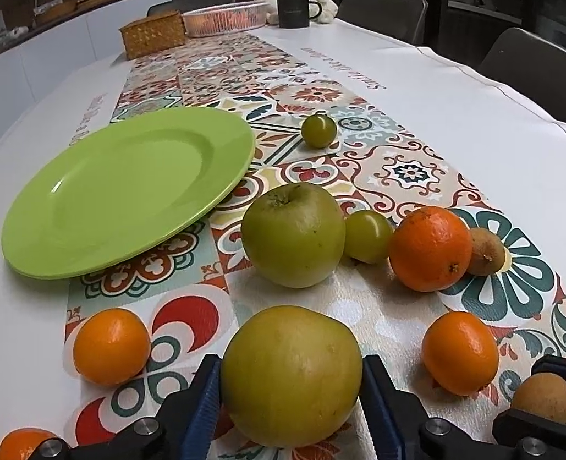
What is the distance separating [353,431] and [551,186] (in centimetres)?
27.1

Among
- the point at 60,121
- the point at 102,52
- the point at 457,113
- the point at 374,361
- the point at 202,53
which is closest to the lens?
the point at 374,361

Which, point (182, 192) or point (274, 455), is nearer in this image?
point (274, 455)

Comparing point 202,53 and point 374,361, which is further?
point 202,53

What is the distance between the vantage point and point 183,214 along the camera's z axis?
0.634 feet

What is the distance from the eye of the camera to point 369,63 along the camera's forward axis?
0.487 m

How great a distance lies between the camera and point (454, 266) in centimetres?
13.8

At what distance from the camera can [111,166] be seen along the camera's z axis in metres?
0.276

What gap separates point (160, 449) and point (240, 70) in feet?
1.679

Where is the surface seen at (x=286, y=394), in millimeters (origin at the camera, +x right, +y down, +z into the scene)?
(1, 46, 88)

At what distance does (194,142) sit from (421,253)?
0.695 ft

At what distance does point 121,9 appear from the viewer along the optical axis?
1.390 meters

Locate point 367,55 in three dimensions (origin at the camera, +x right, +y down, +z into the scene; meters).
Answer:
(0.144, -0.312, 0.527)

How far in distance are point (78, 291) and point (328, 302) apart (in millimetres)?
149

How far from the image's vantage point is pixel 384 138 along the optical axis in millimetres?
281

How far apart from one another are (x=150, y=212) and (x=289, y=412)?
174 millimetres

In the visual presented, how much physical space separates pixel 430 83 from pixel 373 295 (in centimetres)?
38.4

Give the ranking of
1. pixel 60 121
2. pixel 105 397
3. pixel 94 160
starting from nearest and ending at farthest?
pixel 105 397 → pixel 94 160 → pixel 60 121

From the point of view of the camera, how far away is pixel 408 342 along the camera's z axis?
140 millimetres

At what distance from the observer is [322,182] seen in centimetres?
23.5

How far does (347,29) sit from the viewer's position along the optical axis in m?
0.767

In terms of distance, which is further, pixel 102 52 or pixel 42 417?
pixel 102 52

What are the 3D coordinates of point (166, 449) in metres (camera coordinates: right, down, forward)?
(-0.028, 0.051, 0.064)
